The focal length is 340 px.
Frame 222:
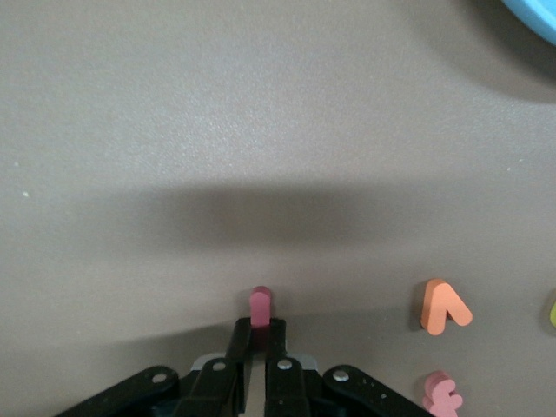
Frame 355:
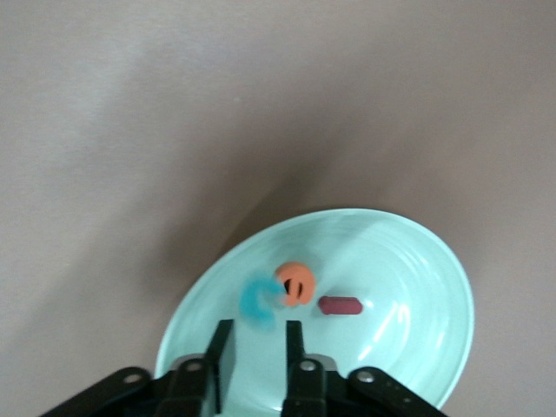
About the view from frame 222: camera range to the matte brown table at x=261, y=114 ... 6 inches
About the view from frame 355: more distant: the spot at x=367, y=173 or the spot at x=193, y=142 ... The spot at x=367, y=173
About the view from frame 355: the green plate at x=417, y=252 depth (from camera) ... 8 inches
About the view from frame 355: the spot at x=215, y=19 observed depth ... 6 inches
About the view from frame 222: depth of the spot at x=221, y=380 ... 4 inches
